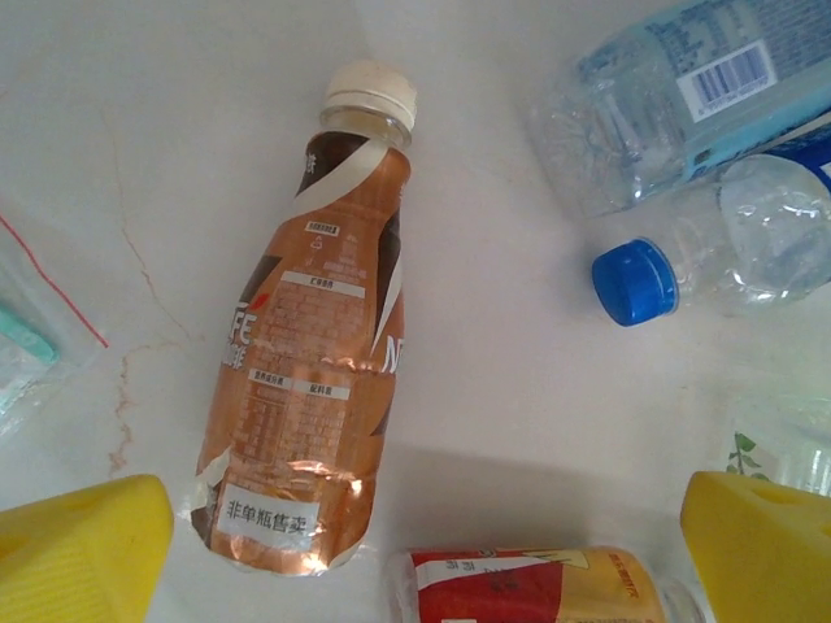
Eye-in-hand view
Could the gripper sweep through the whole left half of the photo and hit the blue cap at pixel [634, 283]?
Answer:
no
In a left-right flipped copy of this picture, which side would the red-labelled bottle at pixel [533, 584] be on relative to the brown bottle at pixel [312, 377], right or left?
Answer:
left
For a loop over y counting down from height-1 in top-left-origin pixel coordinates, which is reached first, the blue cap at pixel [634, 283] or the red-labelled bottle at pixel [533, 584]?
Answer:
the red-labelled bottle
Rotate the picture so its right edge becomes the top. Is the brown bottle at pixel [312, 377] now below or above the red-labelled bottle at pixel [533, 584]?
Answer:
below
